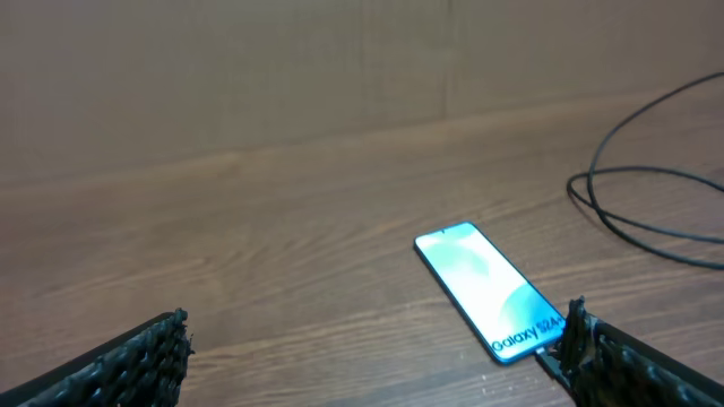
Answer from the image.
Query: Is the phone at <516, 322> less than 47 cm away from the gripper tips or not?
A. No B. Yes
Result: B
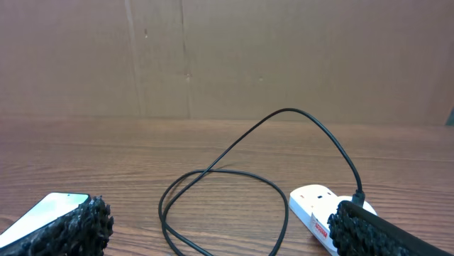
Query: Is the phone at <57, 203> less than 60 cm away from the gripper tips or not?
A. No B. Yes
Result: B
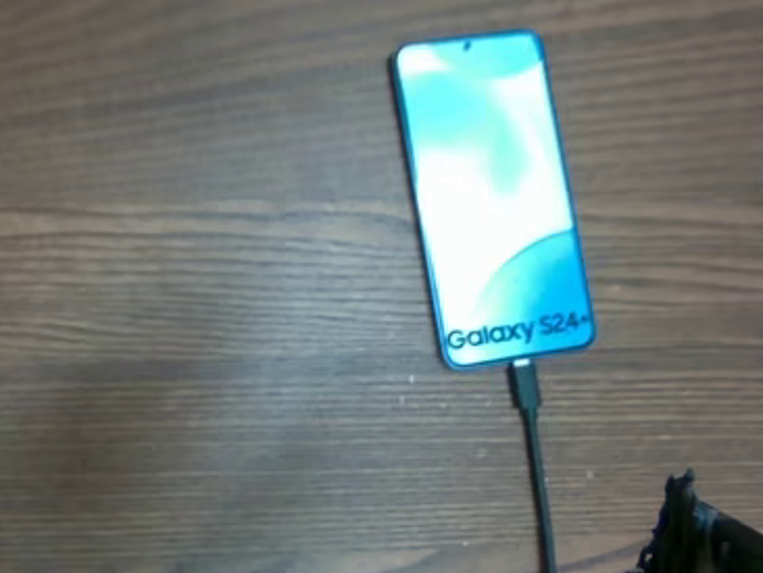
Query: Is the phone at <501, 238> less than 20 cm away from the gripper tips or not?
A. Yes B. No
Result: B
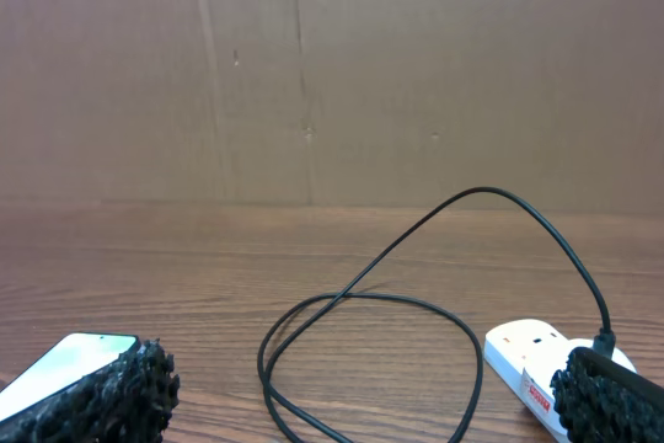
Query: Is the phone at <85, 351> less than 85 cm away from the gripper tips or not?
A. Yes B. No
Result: A
